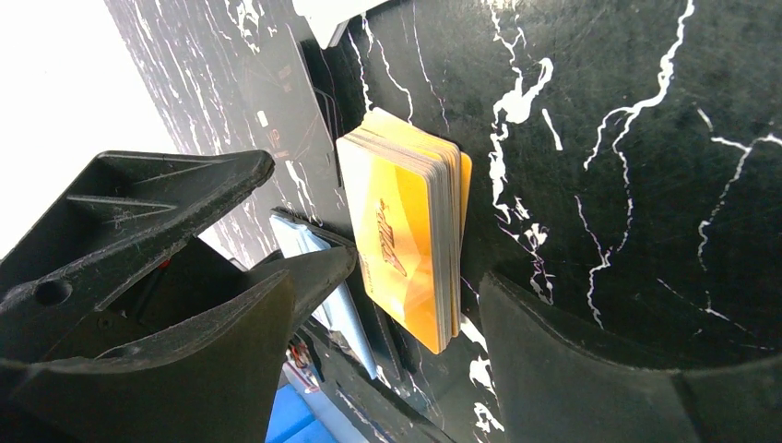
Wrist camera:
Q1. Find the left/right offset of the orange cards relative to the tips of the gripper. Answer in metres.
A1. 0.008 meters right

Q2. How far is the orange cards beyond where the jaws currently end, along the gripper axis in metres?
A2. 0.010 meters

